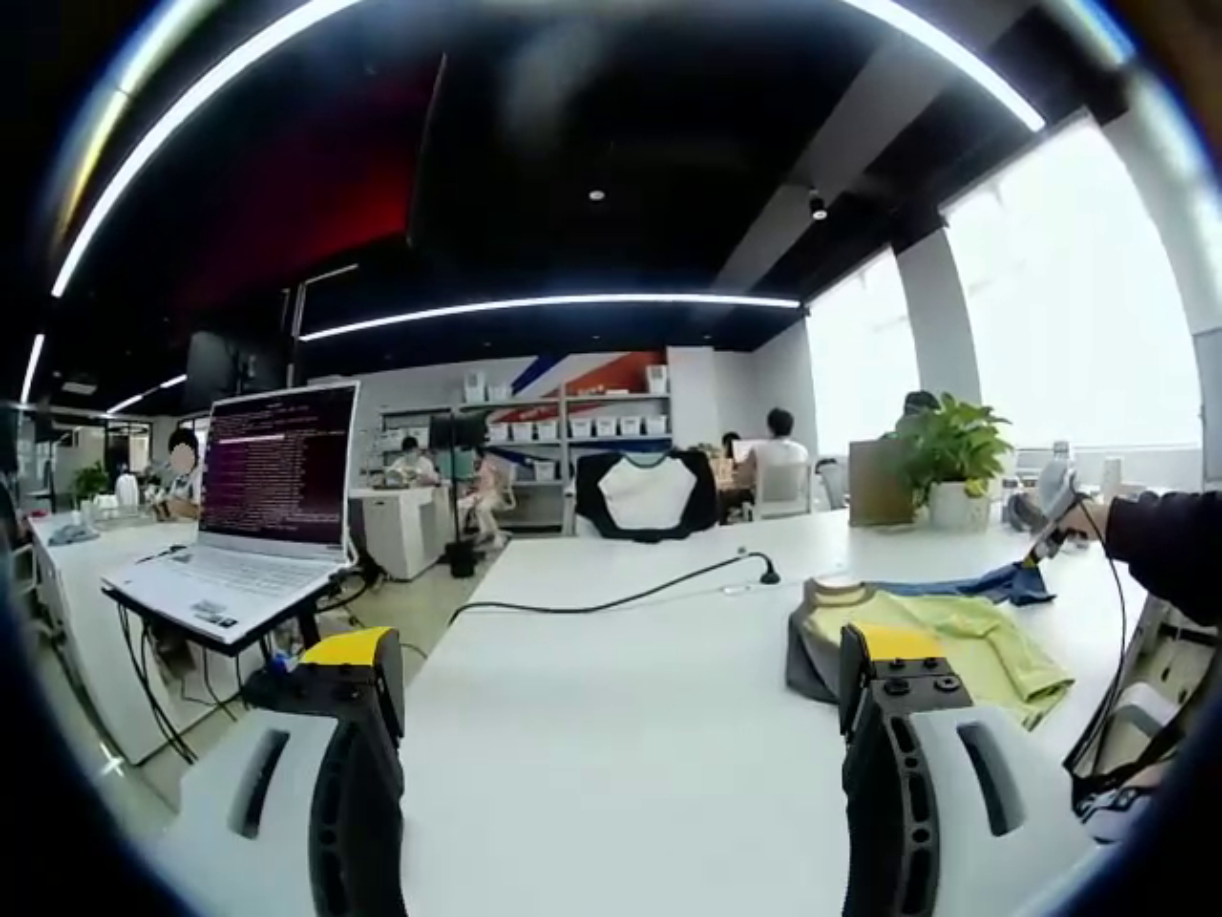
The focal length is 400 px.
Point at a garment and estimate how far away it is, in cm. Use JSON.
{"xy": [663, 501], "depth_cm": 131.0}
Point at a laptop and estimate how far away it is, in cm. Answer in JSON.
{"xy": [291, 486], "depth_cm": 41.2}
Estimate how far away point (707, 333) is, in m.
5.468
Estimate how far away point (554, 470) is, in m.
5.208
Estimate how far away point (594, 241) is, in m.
3.219
